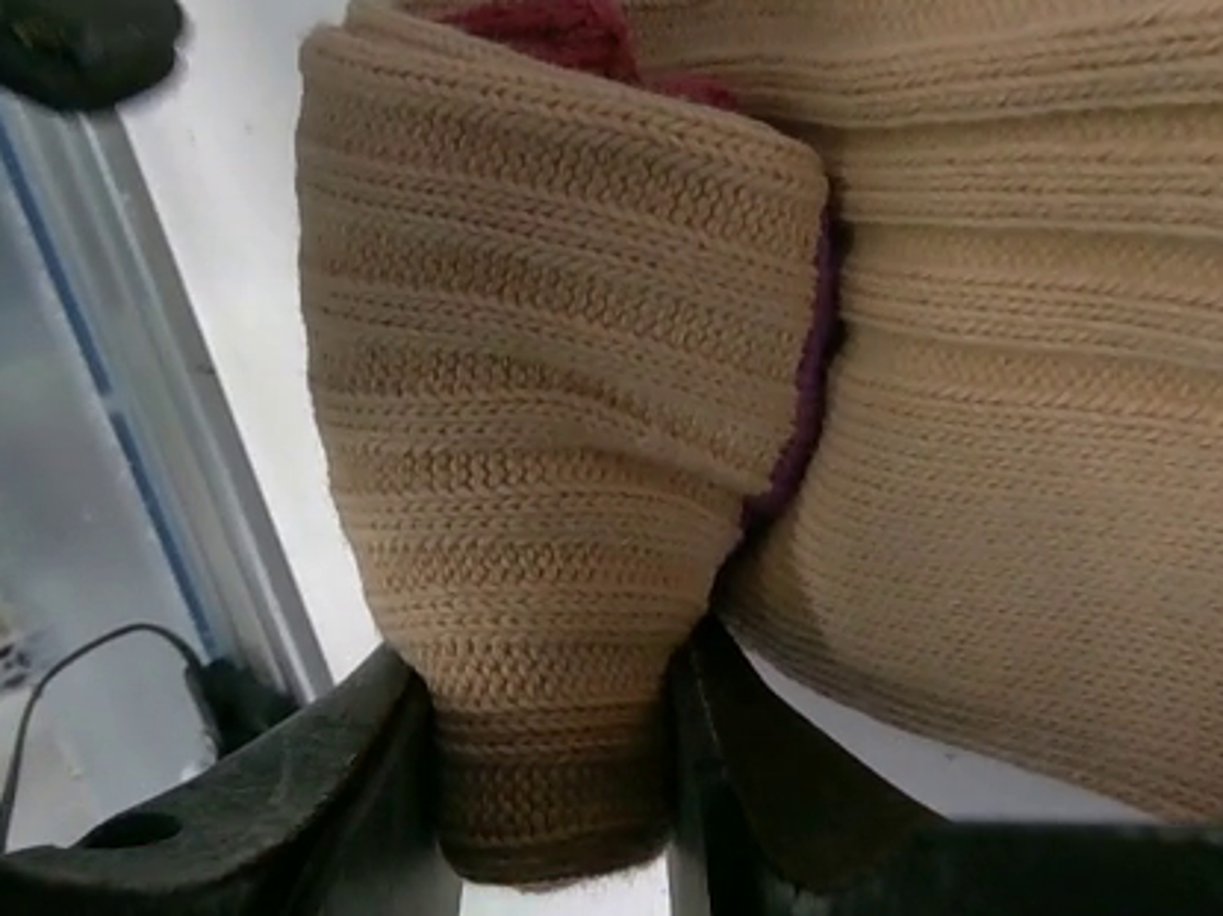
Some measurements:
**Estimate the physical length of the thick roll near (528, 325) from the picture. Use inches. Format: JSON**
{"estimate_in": 3.0}

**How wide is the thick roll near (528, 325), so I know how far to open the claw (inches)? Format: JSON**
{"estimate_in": 1.7}

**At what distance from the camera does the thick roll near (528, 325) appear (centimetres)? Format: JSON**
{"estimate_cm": 10.3}

